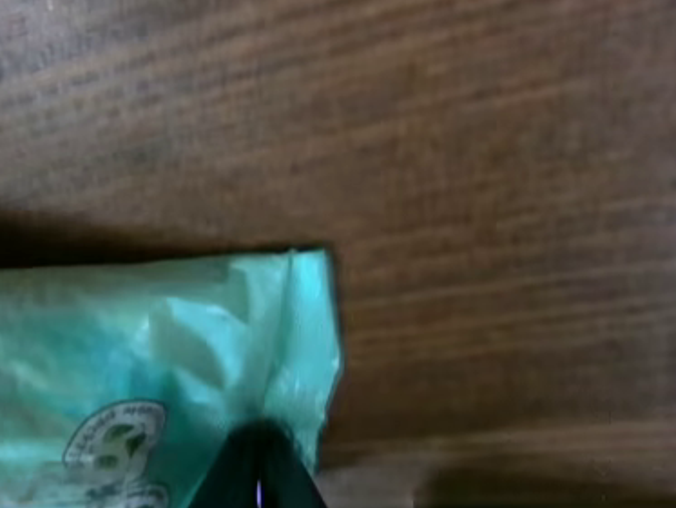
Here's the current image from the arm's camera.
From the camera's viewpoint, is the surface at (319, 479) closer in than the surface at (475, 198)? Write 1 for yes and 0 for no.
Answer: 0
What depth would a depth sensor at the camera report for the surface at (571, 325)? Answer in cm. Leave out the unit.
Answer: 7.9
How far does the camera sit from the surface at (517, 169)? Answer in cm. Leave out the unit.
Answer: 7.0
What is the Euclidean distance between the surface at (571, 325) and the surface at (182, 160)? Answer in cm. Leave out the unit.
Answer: 5.4
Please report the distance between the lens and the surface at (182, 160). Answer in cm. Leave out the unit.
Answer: 7.3
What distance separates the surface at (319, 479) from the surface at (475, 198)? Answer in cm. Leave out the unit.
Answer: 5.4
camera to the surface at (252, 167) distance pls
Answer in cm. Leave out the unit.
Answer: 7.3
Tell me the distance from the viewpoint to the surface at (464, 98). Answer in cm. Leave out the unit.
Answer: 6.7
